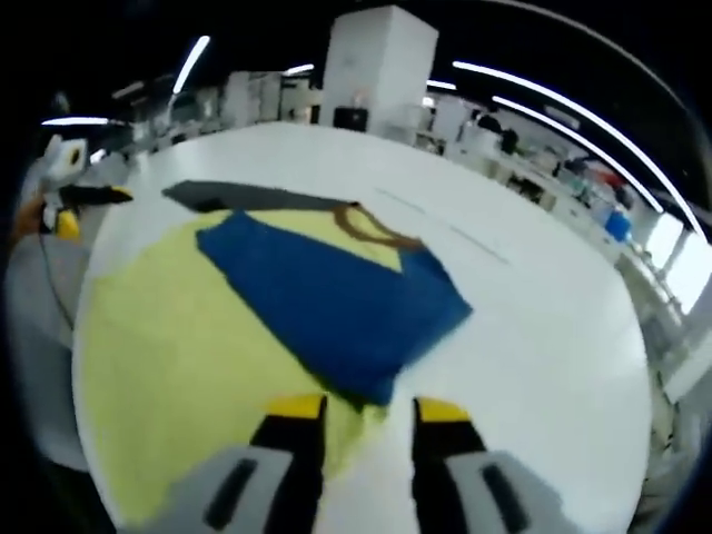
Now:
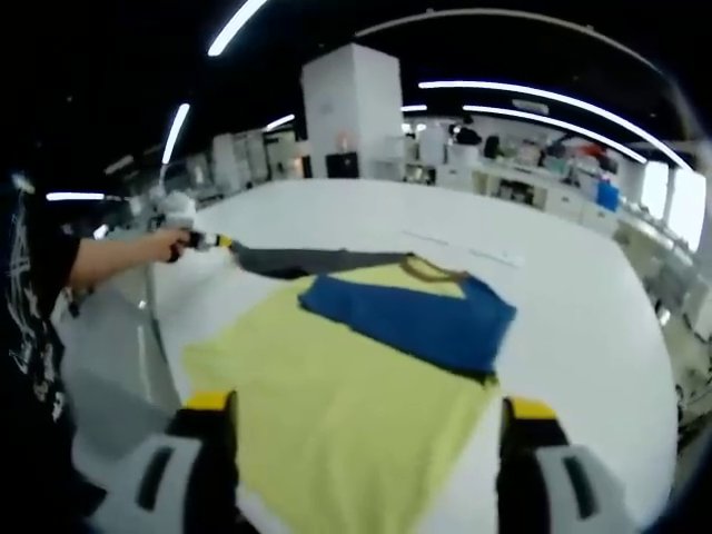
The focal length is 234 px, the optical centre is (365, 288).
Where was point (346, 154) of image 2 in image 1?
[356, 109]
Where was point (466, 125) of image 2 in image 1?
[491, 113]
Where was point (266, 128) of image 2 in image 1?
[286, 72]
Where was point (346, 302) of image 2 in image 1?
[244, 248]
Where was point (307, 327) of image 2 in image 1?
[188, 273]
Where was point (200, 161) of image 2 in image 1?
[212, 95]
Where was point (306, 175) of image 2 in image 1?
[311, 122]
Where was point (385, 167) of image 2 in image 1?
[396, 132]
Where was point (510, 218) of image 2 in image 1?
[509, 205]
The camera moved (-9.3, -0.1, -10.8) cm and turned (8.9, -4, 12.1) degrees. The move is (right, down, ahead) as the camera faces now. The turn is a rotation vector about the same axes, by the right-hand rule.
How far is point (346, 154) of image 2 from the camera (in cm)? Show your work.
Match in image 1: (356, 109)
Lens distortion: too large to triangulate
Depth ≈ 238.7 cm
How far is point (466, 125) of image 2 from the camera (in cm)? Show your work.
Match in image 1: (491, 113)
Lens distortion: too large to triangulate
Depth ≈ 341.9 cm
